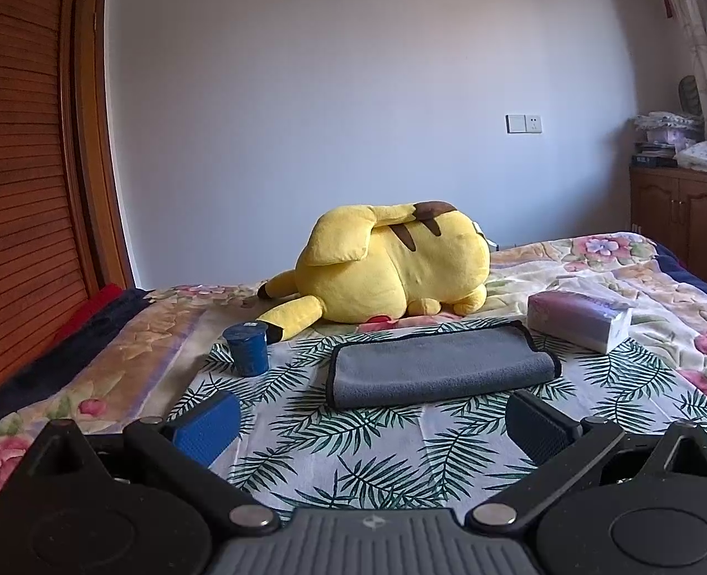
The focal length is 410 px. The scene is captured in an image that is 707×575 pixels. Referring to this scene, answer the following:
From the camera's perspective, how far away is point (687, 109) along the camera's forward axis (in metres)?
1.476

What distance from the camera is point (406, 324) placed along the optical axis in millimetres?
767

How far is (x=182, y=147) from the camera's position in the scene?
1.755 m

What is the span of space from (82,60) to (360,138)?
141.4cm

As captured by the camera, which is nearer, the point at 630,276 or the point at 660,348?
the point at 660,348

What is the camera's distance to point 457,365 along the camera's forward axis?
0.538 meters

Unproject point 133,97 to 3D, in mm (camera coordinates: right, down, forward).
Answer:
(-1094, -938, 1673)

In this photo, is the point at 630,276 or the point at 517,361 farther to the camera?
the point at 630,276

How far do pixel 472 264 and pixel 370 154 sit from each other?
1.118m

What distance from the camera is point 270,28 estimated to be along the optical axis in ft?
5.202

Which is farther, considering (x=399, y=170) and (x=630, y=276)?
(x=399, y=170)

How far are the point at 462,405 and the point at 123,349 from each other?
0.612 metres

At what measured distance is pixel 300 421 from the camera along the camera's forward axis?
0.478 m

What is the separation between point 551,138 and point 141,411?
75.17 inches

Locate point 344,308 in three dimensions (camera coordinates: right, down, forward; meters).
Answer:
(-0.017, 0.040, 0.781)

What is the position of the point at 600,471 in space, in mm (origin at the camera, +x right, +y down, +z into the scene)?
(53, 40, 71)

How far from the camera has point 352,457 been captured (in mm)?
405

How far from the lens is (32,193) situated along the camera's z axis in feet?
2.172

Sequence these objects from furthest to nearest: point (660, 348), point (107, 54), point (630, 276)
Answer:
point (107, 54) > point (630, 276) > point (660, 348)

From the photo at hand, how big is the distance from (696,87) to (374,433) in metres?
2.238

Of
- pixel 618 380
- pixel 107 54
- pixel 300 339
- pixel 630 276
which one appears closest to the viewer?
pixel 618 380

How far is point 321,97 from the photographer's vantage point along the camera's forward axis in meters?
1.686

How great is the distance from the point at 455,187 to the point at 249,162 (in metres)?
0.937
